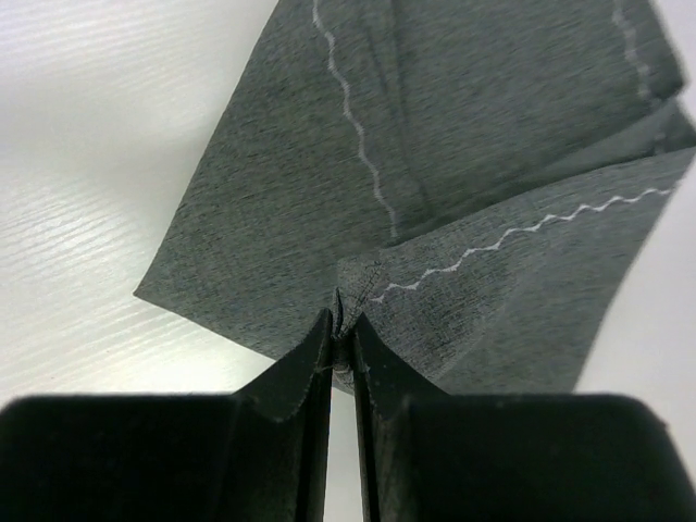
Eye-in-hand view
camera distance point (568, 151) minus point (230, 146) (cm) ... 3.2
Euclidean distance point (678, 373) to the napkin at (457, 163) (cm) ... 19.1
additional distance point (678, 373) beyond point (241, 81) (cm) ... 4.3
range to the napkin at (457, 163) (cm) ... 23.9
point (308, 313) depth value (cm) ... 21.6
